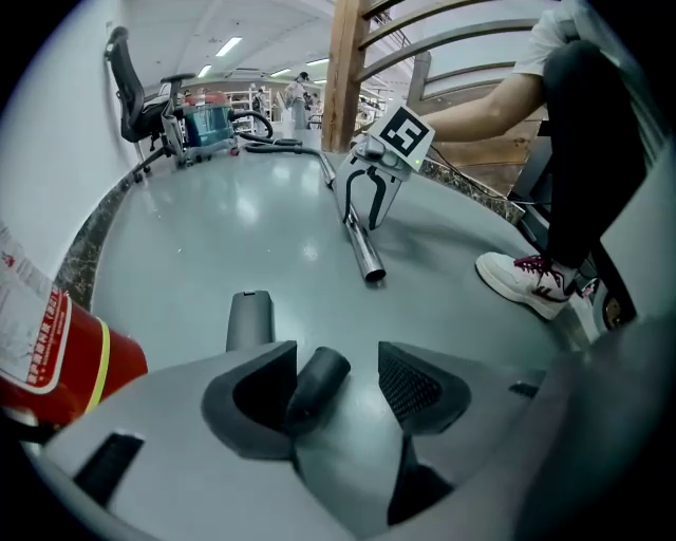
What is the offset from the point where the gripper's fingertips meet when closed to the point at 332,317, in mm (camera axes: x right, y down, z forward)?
(-16, 11, 90)

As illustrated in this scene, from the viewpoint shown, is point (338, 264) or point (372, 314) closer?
point (372, 314)

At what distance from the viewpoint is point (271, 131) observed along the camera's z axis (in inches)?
40.23

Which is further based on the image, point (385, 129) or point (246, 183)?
point (246, 183)

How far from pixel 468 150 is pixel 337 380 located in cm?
110.8

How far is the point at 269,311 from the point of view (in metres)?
0.181

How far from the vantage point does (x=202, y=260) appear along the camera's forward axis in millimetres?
235

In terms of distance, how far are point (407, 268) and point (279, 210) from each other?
31.6cm

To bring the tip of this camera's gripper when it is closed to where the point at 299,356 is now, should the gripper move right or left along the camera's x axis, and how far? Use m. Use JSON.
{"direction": "left", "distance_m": 0.051}

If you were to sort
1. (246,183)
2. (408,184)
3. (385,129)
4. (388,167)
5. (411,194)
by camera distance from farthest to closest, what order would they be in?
(408,184), (411,194), (246,183), (388,167), (385,129)

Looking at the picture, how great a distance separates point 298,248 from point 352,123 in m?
1.089

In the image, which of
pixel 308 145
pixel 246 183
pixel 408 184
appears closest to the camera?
pixel 246 183

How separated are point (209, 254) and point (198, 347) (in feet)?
0.564

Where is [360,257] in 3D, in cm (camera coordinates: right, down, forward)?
(3.6, -1.7, 25.2)

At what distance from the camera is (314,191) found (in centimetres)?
45.7

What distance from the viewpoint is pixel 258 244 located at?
27.5 centimetres

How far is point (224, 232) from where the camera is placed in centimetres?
29.0

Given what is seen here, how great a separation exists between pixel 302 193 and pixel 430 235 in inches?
14.65

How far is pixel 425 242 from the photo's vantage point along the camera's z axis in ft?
1.124

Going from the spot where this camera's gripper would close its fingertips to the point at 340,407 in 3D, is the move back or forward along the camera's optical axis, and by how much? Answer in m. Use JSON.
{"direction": "forward", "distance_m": 0.022}

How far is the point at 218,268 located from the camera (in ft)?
0.747

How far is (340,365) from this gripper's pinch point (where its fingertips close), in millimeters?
46

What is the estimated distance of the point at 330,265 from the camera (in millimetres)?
260

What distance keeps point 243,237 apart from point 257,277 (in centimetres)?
11.5

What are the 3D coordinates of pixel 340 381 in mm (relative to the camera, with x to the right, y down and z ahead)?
(2, 107, 130)

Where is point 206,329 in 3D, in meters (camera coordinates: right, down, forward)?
(-0.169, 0.079, 0.163)

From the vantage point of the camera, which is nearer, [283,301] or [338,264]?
[283,301]
